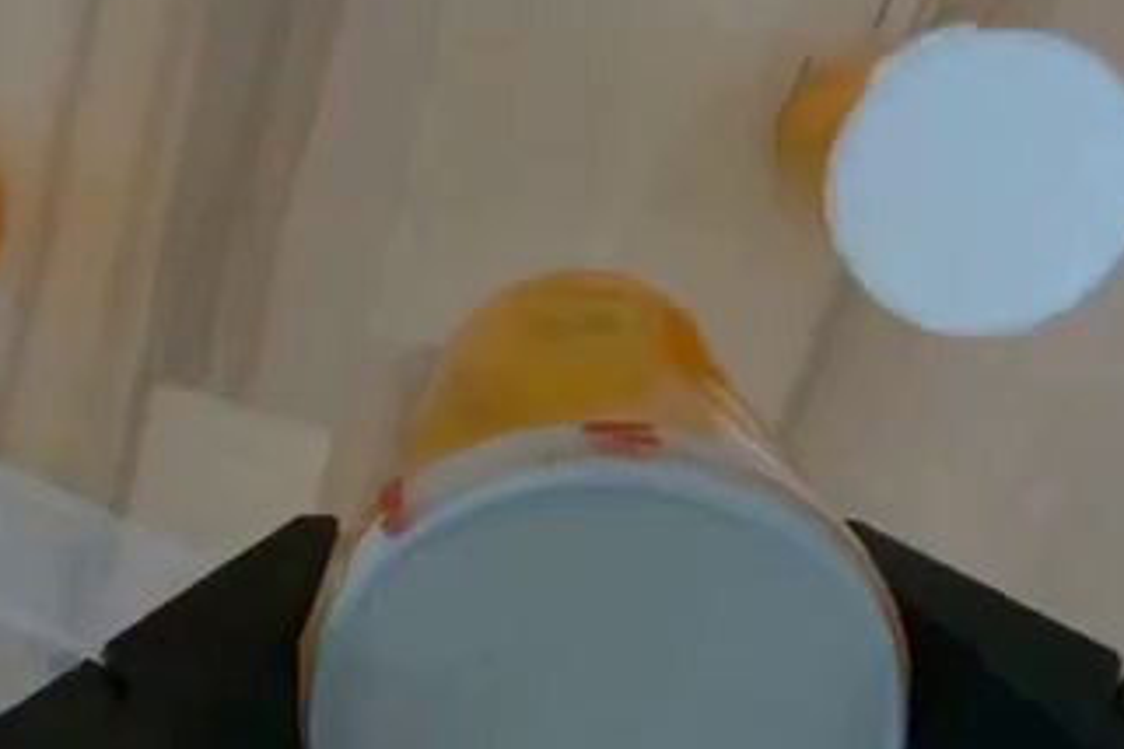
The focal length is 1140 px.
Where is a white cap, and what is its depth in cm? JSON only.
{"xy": [989, 155], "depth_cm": 16.6}
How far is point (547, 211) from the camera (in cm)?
23.6
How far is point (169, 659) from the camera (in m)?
0.076
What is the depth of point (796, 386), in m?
0.245
